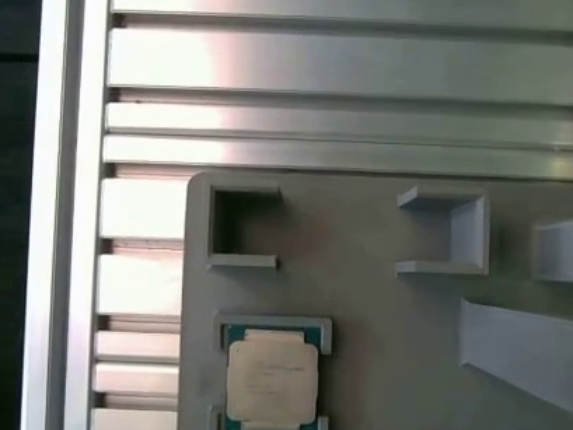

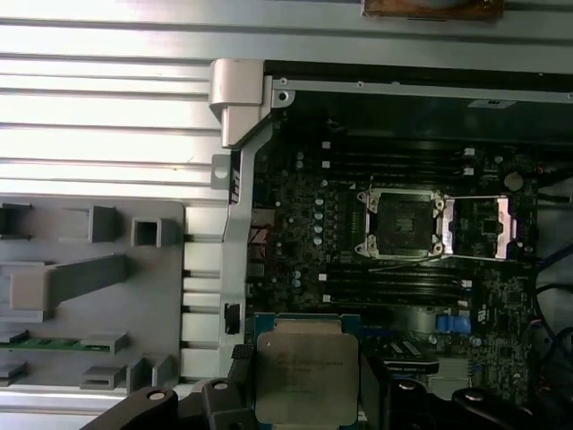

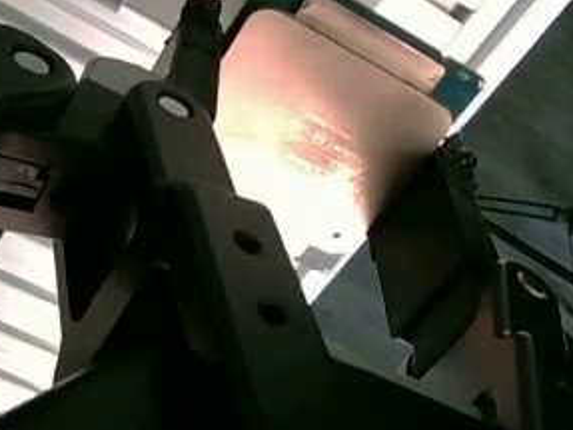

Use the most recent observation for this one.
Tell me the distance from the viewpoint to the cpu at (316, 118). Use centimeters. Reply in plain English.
Approximately 14.1 cm.
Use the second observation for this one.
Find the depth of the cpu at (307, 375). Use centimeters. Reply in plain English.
It's roughly 14.6 cm from the lens.
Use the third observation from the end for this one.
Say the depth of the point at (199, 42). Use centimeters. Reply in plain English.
I'd estimate 29.8 cm.
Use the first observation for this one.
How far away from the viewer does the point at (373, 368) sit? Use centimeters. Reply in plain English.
About 27.6 cm.
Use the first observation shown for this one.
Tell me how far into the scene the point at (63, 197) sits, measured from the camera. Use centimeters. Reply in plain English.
I'd estimate 29.2 cm.
